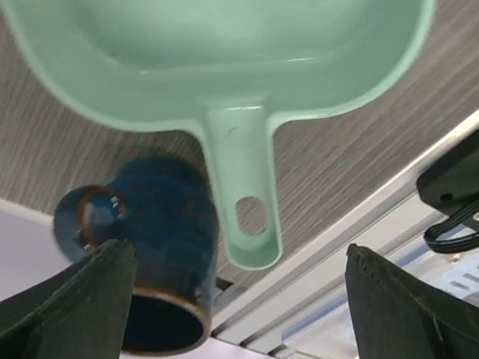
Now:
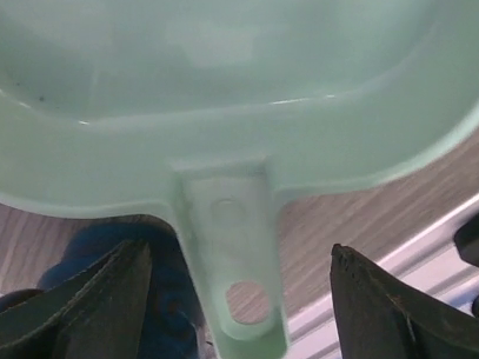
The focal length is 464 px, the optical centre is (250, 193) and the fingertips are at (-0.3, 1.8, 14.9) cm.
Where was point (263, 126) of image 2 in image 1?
[265, 77]
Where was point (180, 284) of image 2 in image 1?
[202, 197]
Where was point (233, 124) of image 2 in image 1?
[245, 75]
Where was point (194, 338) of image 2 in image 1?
[210, 239]
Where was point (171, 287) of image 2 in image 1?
[195, 199]
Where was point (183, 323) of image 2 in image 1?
[203, 227]
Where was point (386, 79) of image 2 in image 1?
[350, 45]
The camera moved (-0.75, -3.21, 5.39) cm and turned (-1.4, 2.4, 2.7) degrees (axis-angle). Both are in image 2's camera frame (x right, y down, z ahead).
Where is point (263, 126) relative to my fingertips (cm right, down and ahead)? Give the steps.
In image 1: (265, 77)
Lens distortion: small
With the camera's turn undone = (265, 77) rotated by (1.4, -2.4, -2.7) degrees = (240, 65)
Parallax in y = 65 - 126 = -61 px
Pixels from centre = 65 - 193 = -128 px
Depth = (focal length × move down - pixels from centre × move ahead) / parallax = (464 × (-3.21) - (-128) × 5.39) / (-61) = (-1489.44 - (-689.92)) / (-61) = -799.52 / (-61) = 13.1 cm
Right of the camera = (x - centre x) × depth / focal length = (263 - 250) × 13.1 / 464 = 0.4 cm
Down from the camera = (y - centre y) × depth / focal length = (126 - 193) × 13.1 / 464 = -1.9 cm
Offset = (right, down, depth) - fingertips = (0.4, -1.9, 13.1) - (-0.3, 1.8, 14.9) = (0.7, -3.7, -1.8) cm
Between the fingers? no
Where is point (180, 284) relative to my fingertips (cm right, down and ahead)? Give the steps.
In image 1: (202, 197)
Lens distortion: small
With the camera's turn undone = (202, 197) rotated by (1.4, -2.4, -2.7) degrees = (182, 188)
Parallax in y = 188 - 284 = -96 px
Pixels from centre = 188 - 193 = -5 px
Depth = (focal length × move down - pixels from centre × move ahead) / parallax = (464 × (-3.21) - (-5) × 5.39) / (-96) = (-1489.44 - (-26.95)) / (-96) = -1462.49 / (-96) = 15.2 cm
Right of the camera = (x - centre x) × depth / focal length = (180 - 250) × 15.2 / 464 = -2.3 cm
Down from the camera = (y - centre y) × depth / focal length = (284 - 193) × 15.2 / 464 = 3.0 cm
Offset = (right, down, depth) - fingertips = (-2.3, 3.0, 15.2) - (-0.3, 1.8, 14.9) = (-2.0, 1.2, 0.3) cm
Between the fingers? yes
